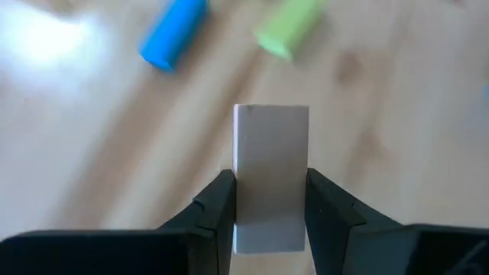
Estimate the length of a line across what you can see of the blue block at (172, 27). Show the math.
True size ≈ 3.1 cm
Endpoints: (159, 20), (192, 40)
Size in pixels = √((192 − 159)² + (40 − 20)²) = 39 px
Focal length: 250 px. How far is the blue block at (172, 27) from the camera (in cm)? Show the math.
Distance from the camera = focal length × true size ÷ size in pixels = 250 × 3.1 ÷ 39 = 19.9 cm
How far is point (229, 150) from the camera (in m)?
0.186
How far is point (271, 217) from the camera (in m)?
0.094
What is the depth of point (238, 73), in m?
0.208
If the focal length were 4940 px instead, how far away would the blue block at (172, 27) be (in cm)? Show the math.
Distance from the camera = focal length × true size ÷ size in pixels = 4940 × 3.1 ÷ 39 = 392.7 cm
